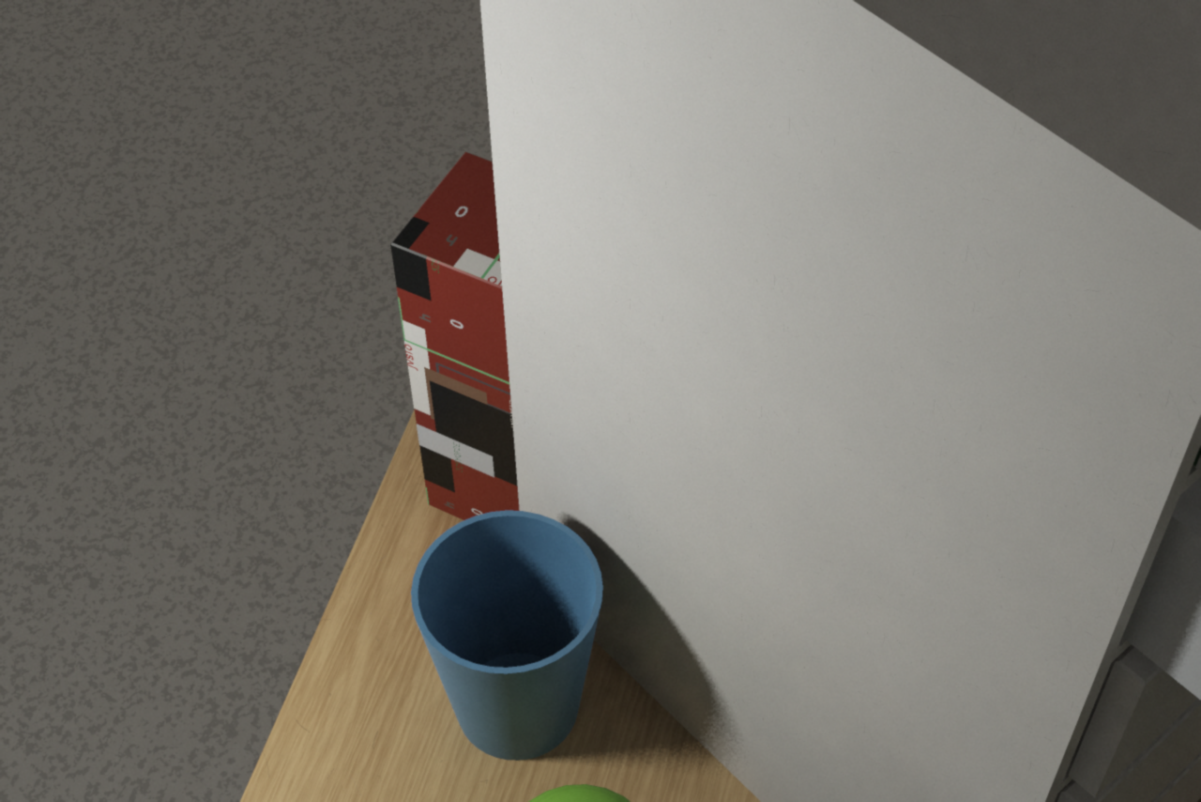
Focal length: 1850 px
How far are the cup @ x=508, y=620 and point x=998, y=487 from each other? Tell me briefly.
roughly 37.8 cm
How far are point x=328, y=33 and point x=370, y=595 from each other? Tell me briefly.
roughly 168.7 cm
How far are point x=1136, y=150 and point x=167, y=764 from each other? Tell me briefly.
roughly 154.3 cm
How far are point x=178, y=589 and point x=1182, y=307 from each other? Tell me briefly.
roughly 162.5 cm
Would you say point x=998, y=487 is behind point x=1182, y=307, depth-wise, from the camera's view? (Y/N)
Y
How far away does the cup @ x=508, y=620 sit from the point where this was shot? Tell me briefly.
It's 90.5 cm away.
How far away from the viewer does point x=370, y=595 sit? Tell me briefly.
95.1 cm.
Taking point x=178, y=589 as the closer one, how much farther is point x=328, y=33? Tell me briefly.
It's 54.4 cm deeper.
